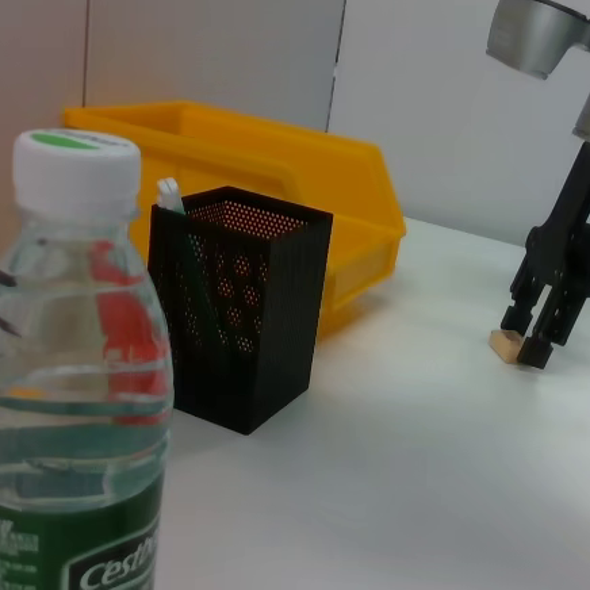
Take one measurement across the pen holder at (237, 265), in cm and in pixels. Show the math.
Physical size ≈ 13.3 cm
Edge pixels: (214, 422), (245, 192)
Size in pixels = sqrt((245 - 214)^2 + (422 - 192)^2) = 232 px
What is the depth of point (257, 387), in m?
0.43
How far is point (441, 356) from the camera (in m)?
0.57
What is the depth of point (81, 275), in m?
0.22
